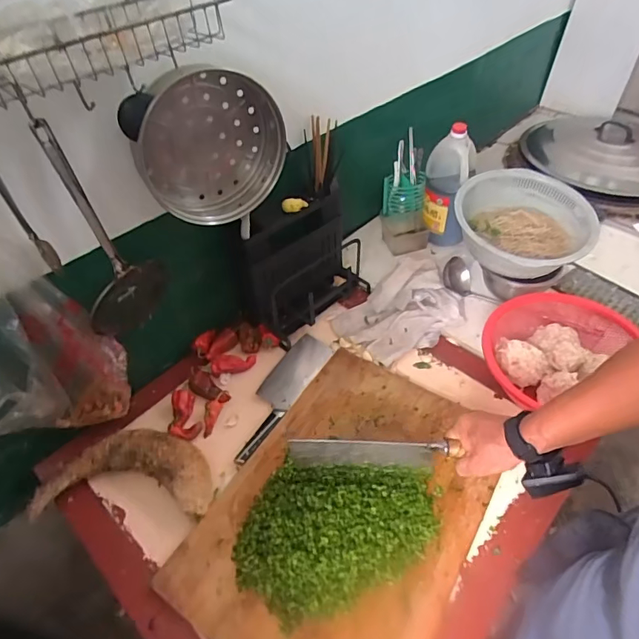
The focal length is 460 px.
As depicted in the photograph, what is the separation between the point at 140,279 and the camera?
2.422 feet

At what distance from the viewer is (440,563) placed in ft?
2.176

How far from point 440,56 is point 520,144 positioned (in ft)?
1.733

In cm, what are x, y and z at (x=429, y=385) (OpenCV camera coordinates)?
(21.3, 12.5, 88.8)

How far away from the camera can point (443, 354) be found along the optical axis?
944mm

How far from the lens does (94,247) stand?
0.718 m

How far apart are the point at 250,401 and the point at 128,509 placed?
0.865 feet

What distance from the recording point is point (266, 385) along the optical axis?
3.019ft

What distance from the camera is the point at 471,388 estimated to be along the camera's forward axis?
884 mm

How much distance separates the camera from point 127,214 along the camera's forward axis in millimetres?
717

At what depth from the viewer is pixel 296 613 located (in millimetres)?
636

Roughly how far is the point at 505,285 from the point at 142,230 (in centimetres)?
72.6

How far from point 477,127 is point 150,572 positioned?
1.563m

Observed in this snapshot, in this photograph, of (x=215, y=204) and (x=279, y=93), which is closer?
(x=215, y=204)

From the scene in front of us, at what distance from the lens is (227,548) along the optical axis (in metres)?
0.709

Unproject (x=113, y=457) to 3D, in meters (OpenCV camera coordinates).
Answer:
(-0.341, 0.227, 0.789)

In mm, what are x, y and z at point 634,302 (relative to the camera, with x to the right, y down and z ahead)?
(681, -39, 971)

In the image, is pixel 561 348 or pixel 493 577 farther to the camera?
pixel 561 348

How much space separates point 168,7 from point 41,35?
17.3cm

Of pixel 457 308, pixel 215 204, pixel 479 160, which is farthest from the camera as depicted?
pixel 479 160

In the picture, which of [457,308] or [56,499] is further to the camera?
[457,308]

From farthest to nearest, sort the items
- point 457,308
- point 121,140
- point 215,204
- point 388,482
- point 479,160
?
point 479,160 > point 457,308 > point 215,204 > point 388,482 > point 121,140

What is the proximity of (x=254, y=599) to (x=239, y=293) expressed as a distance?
545 millimetres
